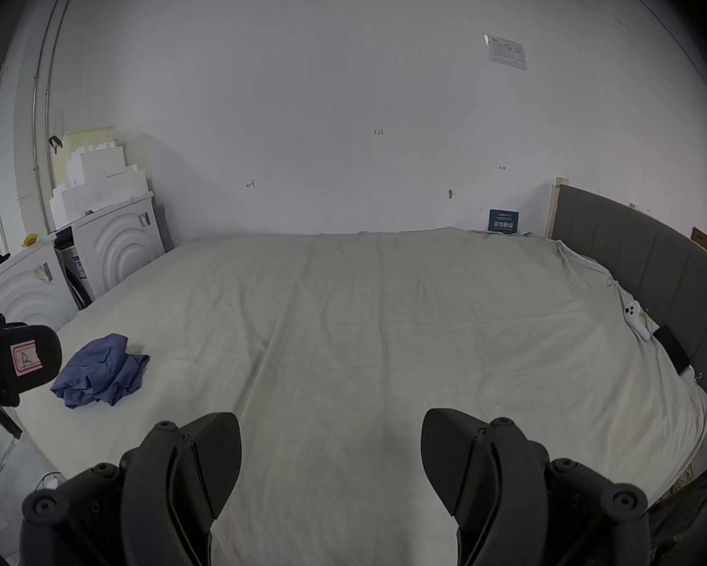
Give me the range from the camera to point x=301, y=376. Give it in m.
0.396
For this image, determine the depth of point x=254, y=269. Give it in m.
0.794
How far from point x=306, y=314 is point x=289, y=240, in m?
0.591
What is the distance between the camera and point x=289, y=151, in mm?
1080
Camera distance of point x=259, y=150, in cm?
107.6
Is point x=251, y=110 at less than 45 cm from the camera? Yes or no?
no
